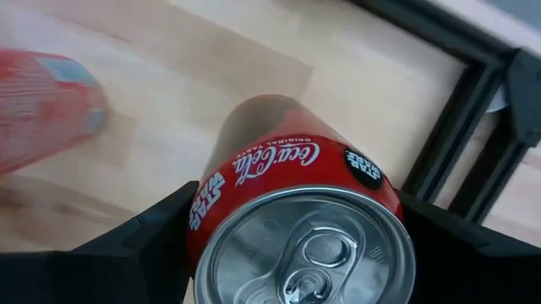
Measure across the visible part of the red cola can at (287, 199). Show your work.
Physical size ≈ 5.4 cm
Opposite edges: (194, 199), (397, 199)
Size in the image = 397 - 194 = 203 px
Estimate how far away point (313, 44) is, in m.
0.210
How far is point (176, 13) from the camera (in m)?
0.195
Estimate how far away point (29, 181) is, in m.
0.214
